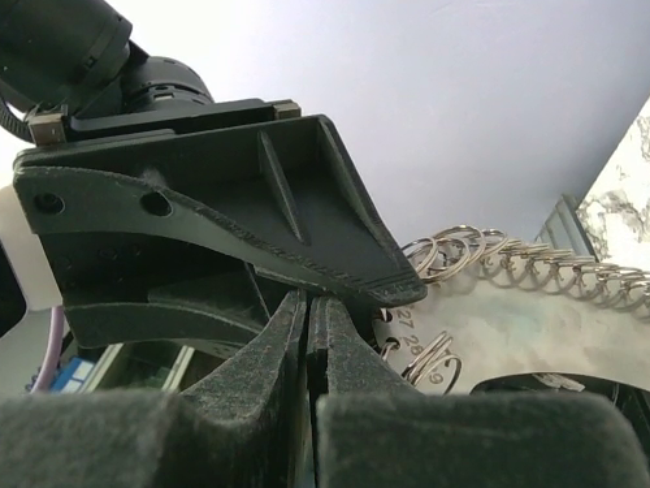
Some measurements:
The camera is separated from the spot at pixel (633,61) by 56.6 cm.
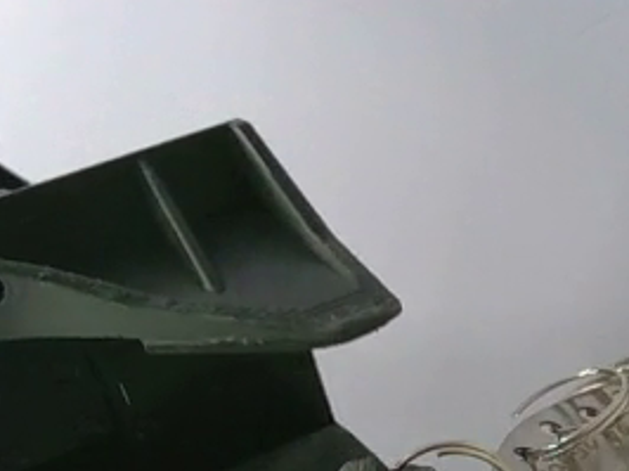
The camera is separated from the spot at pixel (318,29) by 64.5 cm.
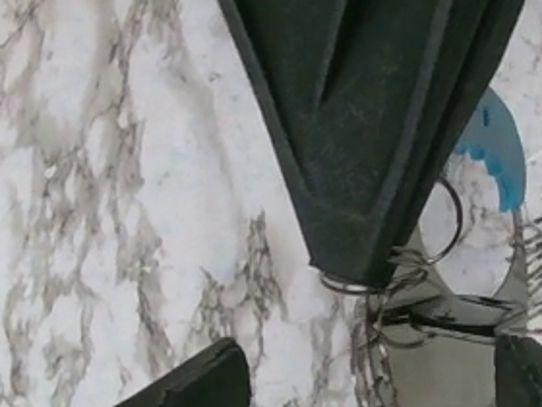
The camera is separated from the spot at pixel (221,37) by 54.4 cm.
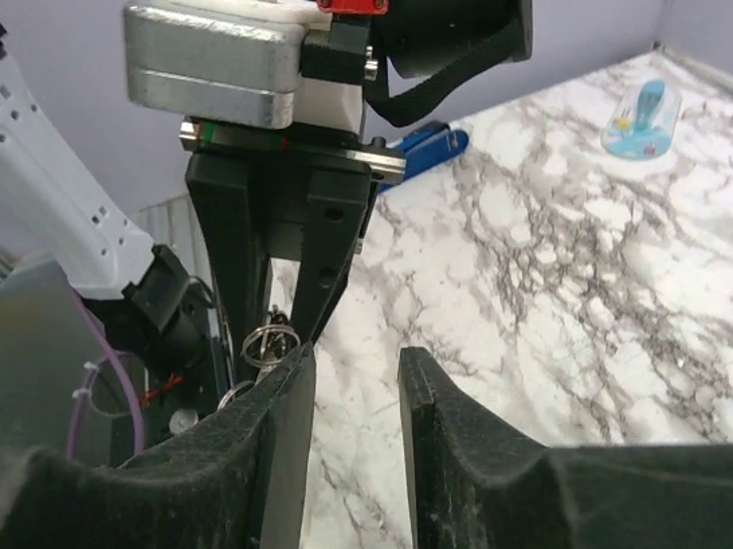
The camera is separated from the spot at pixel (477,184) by 67.2 cm.
